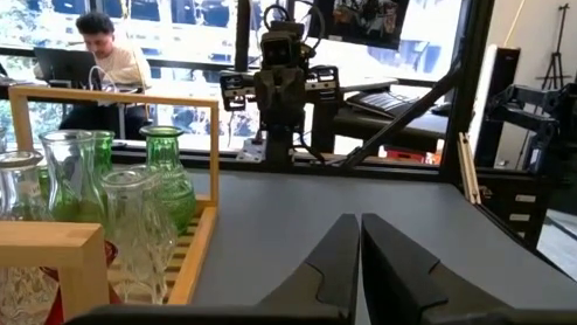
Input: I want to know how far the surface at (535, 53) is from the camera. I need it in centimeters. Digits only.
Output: 320.4
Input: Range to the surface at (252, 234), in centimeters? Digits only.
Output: 51.5
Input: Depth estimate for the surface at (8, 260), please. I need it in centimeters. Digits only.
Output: 14.8
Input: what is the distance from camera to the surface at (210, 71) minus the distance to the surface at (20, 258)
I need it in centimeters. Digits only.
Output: 324.5
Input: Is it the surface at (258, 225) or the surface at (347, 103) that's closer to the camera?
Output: surface at (258, 225)
